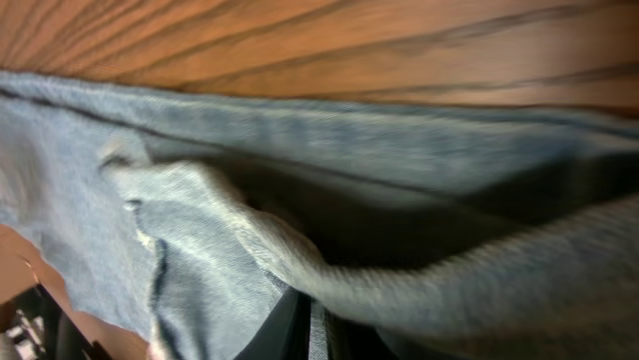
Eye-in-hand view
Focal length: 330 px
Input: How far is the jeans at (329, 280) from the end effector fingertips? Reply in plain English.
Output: Right now, the jeans at (329, 280) is 0.011 meters from the gripper tips.
